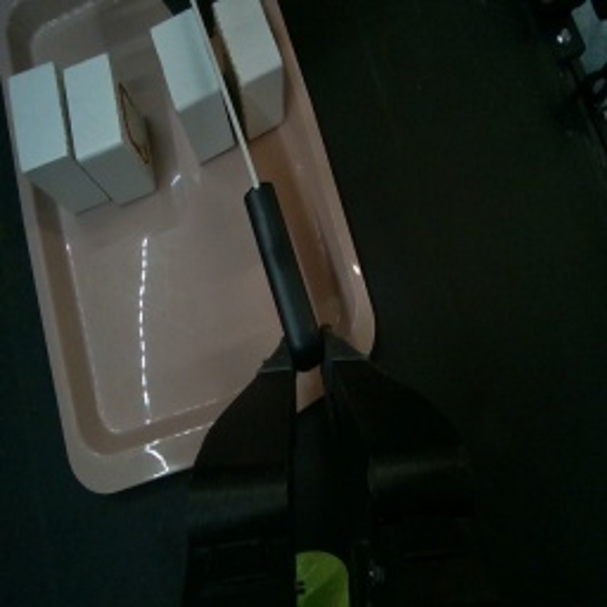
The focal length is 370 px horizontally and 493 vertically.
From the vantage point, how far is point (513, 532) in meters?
0.17

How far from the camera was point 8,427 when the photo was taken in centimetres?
17.8

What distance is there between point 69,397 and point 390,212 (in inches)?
6.70

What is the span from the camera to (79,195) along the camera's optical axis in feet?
0.60

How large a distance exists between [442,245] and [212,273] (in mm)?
120

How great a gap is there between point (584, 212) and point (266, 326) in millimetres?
177

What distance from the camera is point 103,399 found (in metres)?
0.18

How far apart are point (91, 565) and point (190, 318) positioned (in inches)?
3.83

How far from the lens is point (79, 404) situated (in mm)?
172

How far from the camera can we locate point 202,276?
190 millimetres

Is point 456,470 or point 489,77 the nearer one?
point 456,470

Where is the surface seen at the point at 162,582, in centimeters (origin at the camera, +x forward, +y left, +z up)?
(17.0, 6.6, -9.6)

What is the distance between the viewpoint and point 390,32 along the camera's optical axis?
21.1cm

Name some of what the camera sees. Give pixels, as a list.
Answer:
- black-handled utensil [276,238]

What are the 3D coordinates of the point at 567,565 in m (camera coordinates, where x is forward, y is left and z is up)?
(0.174, -0.124, -0.092)

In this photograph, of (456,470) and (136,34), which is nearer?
(456,470)

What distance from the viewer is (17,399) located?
180mm
